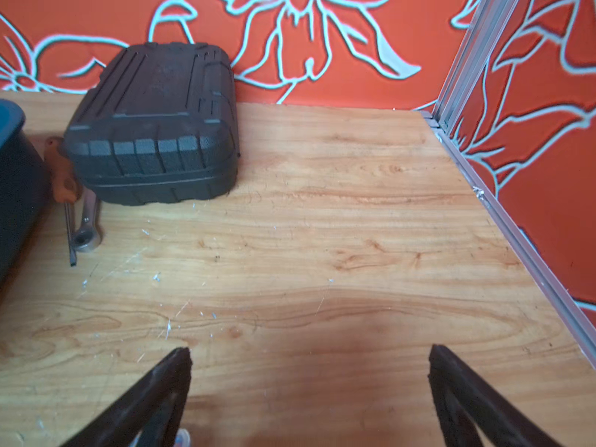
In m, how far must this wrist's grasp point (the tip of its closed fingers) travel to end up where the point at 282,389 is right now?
0.085

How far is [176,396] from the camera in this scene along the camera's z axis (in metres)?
0.091

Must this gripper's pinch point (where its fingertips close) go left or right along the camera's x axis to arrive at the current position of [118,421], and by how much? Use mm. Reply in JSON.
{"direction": "left", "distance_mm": 51}

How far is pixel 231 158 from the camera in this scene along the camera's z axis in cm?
24.2

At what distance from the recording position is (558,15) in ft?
0.886

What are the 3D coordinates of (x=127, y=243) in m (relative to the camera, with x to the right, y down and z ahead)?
(-0.149, 0.016, 0.228)

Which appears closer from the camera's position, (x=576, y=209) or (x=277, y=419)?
(x=277, y=419)

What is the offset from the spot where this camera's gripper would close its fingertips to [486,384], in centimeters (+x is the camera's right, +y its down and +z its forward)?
(5.1, -0.4, -2.3)

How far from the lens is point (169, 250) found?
0.226 metres

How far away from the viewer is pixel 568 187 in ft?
0.867

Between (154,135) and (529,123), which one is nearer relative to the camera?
(154,135)

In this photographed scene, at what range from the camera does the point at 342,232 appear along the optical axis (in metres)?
0.245

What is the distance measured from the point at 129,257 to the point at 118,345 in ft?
0.228

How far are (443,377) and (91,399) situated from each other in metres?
0.195

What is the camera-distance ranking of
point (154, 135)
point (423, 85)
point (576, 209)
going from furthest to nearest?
1. point (423, 85)
2. point (576, 209)
3. point (154, 135)

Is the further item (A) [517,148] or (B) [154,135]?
(A) [517,148]

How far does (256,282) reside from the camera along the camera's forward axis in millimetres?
209

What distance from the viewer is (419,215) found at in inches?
10.38

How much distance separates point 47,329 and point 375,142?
1.223 feet

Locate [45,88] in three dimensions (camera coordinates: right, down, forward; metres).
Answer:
(-0.406, -0.203, 0.419)

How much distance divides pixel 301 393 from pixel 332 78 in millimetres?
421

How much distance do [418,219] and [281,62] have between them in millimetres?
316

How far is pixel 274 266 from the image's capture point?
21.9 cm

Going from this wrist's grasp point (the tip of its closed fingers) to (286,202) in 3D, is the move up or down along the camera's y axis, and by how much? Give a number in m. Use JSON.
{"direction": "up", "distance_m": 0.070}

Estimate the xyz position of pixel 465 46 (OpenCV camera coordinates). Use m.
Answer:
(0.267, -0.262, 0.378)

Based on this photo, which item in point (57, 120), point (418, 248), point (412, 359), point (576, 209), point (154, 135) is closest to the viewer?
point (412, 359)

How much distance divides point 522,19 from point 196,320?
0.508m
